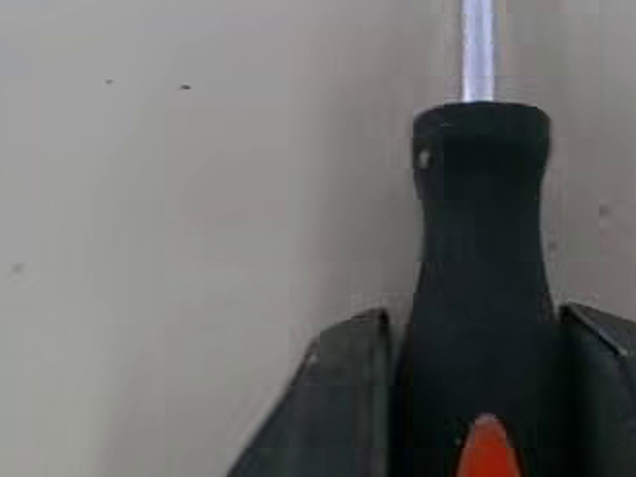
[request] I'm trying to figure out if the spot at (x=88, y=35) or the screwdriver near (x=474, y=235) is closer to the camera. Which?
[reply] the screwdriver near (x=474, y=235)
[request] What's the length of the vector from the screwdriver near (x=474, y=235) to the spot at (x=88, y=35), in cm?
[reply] approx. 6.2 centimeters
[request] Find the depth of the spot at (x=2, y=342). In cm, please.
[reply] approx. 10.3 centimeters
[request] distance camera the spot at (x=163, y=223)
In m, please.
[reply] approx. 0.104 meters
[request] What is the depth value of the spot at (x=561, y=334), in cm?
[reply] approx. 8.7 centimeters
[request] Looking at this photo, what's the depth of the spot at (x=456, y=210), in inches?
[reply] approx. 3.4 inches
